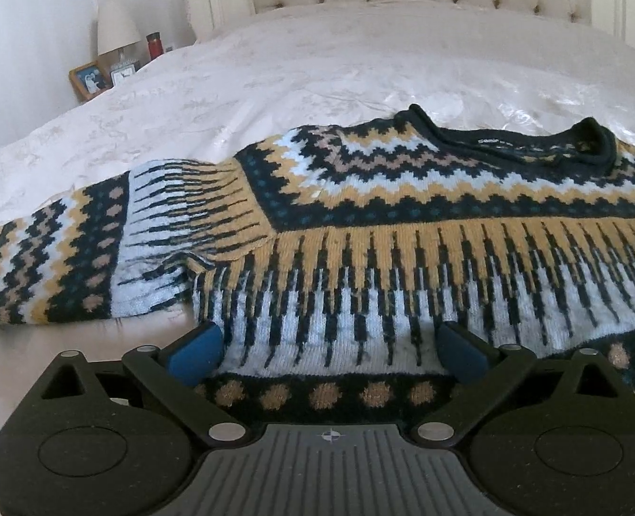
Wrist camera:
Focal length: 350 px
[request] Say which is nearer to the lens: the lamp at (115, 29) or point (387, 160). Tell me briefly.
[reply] Point (387, 160) is nearer the lens.
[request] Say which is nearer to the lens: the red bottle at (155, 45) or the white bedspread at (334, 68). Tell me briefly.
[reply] The white bedspread is nearer the lens.
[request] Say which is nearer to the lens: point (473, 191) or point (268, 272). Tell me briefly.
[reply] Point (268, 272) is nearer the lens.
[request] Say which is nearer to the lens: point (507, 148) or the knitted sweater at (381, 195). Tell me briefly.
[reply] The knitted sweater at (381, 195) is nearer the lens.
